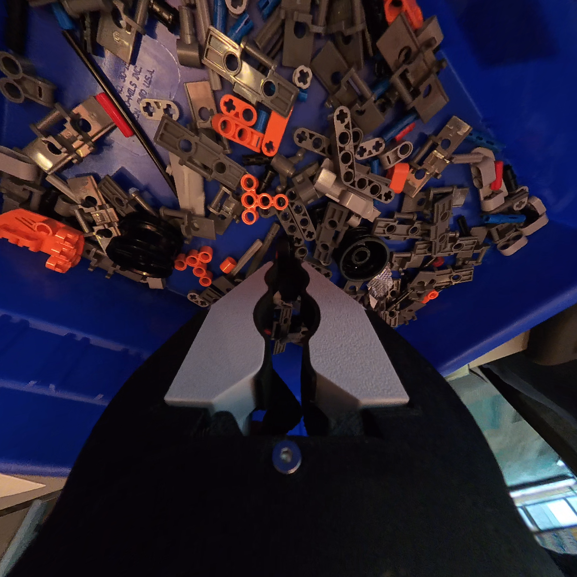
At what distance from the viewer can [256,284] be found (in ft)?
0.361

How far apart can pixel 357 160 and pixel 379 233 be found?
0.143ft

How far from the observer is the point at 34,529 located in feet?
7.440

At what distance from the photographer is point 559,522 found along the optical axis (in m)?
3.380

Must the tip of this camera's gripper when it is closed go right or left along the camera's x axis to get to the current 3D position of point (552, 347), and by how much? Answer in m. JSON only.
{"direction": "right", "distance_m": 0.255}

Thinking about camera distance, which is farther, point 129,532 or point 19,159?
point 19,159

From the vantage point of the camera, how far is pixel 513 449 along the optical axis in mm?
3217

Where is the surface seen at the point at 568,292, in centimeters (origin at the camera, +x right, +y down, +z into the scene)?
(15.8, 0.2, 13.7)

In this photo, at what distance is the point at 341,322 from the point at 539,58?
0.113 m

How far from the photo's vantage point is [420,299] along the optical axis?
0.592 ft

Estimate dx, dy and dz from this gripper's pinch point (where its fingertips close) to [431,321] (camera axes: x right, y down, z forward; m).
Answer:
(0.112, 0.042, 0.038)

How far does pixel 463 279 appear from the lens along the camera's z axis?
17.4 centimetres

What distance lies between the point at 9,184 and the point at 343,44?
159 mm

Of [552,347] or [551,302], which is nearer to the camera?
[551,302]

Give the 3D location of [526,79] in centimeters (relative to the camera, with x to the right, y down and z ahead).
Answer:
(9.0, -7.9, 9.1)

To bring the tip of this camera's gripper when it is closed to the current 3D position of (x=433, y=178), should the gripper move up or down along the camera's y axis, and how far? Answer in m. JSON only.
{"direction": "up", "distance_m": 0.047}

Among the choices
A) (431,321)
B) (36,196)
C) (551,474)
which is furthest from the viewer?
(551,474)

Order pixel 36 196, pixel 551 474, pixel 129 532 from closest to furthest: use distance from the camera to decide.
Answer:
pixel 129 532 → pixel 36 196 → pixel 551 474

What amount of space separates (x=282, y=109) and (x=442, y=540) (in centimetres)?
13.6

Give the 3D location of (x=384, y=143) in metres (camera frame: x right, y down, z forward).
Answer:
(0.047, -0.072, 0.120)

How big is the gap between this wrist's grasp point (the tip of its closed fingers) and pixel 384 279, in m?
0.069

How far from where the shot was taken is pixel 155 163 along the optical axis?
0.117 m

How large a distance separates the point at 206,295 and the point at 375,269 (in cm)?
11.0

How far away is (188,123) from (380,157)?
92mm

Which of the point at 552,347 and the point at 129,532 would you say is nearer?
the point at 129,532

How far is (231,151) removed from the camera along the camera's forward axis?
111 mm

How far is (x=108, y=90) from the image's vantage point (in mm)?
97
